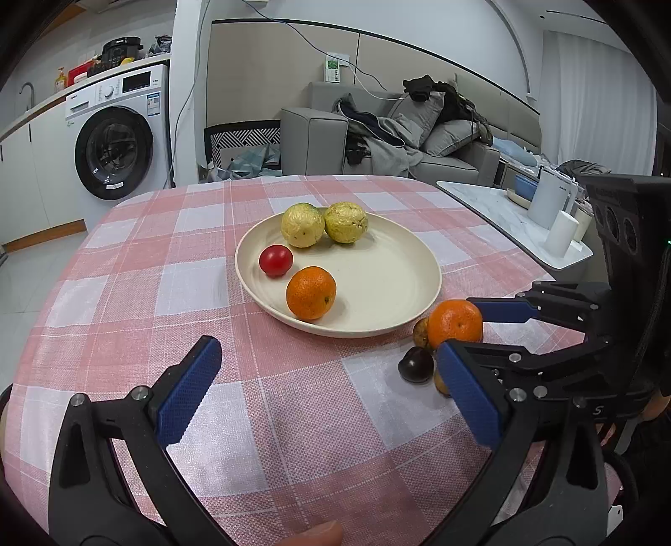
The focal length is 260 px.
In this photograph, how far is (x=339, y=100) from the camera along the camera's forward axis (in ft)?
5.41

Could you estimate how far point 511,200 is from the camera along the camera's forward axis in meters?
1.09

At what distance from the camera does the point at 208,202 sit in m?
0.44

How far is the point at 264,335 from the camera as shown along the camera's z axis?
218mm

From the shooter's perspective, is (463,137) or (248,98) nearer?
(463,137)

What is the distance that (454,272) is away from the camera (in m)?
0.32

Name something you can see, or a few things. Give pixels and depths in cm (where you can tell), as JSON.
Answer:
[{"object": "grey sofa", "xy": [314, 143], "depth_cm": 126.3}, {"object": "plate", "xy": [378, 294], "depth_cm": 26.9}, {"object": "white side table", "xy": [516, 219], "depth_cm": 86.6}, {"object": "washing machine", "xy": [113, 135]}, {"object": "orange", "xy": [456, 321], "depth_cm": 17.1}]

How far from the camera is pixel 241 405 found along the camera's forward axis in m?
0.16

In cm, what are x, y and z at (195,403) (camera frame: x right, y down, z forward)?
(-5.1, 5.4, 7.9)

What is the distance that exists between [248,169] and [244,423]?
2032 mm

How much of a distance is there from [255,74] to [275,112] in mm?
411

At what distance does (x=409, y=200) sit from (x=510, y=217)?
688mm

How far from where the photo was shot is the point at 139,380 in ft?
0.51

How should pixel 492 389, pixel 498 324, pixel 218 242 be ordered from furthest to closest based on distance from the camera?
pixel 218 242
pixel 498 324
pixel 492 389

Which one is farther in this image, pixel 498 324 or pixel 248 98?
pixel 248 98

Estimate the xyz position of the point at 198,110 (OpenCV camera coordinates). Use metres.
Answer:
(-0.846, -0.999, 1.310)

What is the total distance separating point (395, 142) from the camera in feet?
4.79

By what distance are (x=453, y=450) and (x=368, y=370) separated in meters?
0.10
